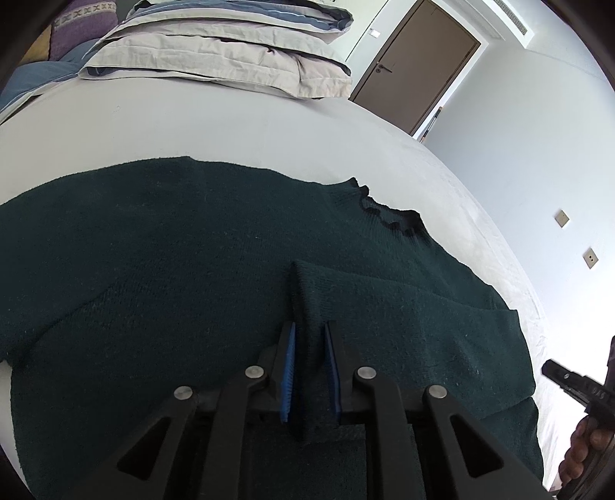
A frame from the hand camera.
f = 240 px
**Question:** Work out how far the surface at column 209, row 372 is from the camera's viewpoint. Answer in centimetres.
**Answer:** I'd estimate 9.4 centimetres.

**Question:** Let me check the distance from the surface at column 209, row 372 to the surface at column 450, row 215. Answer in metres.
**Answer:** That's roughly 0.543 metres.

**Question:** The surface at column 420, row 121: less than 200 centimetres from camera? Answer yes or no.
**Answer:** no

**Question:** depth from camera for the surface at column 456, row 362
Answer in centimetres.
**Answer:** I'd say 16.1 centimetres.

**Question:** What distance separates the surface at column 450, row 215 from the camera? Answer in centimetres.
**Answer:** Looks like 45.6 centimetres.

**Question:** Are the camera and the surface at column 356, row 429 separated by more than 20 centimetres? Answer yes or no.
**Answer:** no

